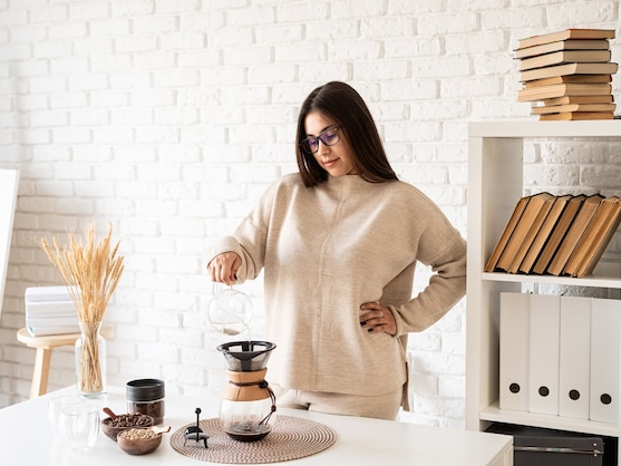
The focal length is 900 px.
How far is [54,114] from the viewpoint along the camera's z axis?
4.07 meters

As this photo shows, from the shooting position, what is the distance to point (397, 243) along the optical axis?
2536mm

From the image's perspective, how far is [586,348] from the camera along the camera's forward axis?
2.49 metres

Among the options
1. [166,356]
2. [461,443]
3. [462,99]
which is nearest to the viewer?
[461,443]

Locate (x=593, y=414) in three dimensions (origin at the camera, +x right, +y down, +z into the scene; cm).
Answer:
(79, 51, 251)

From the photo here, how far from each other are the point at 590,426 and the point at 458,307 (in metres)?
0.83

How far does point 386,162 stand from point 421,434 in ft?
2.71

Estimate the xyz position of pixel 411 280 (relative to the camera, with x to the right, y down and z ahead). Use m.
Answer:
(0.30, 0.14, 2.67)

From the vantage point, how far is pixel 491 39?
10.0ft

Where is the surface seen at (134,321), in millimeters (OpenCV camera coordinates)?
(-775, 390, 3940)

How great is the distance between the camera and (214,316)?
225 cm

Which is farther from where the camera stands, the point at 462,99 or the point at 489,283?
the point at 462,99

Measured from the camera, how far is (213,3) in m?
3.62

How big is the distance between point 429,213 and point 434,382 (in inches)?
36.6

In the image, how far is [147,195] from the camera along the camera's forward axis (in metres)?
3.85

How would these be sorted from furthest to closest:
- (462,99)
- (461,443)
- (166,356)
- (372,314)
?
(166,356), (462,99), (372,314), (461,443)

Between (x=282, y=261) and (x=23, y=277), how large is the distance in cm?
210

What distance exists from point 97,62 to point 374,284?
6.56 ft

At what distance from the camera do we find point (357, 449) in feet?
6.66

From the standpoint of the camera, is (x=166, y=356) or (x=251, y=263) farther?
(x=166, y=356)

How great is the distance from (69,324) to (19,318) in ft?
2.68

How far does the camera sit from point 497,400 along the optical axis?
273cm

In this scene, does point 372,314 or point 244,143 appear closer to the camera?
point 372,314
